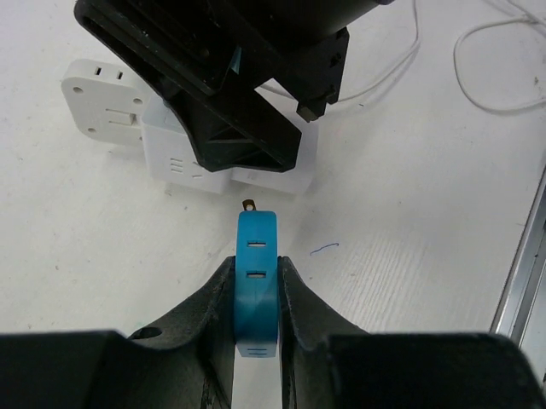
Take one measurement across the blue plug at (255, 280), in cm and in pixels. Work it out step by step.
Actual size ~ 6.0 cm
Edge pixels: (255, 210), (255, 357)
Size in pixels = 357 - 210 = 147 px
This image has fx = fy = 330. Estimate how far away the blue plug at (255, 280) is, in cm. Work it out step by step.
Distance from the camera = focal length * actual size / size in pixels = 330 * 6.0 / 147 = 13.5 cm
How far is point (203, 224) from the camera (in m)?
0.265
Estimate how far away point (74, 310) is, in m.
0.245
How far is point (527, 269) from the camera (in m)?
0.256
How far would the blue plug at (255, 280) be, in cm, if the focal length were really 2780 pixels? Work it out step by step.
Distance from the camera = focal length * actual size / size in pixels = 2780 * 6.0 / 147 = 113.5 cm
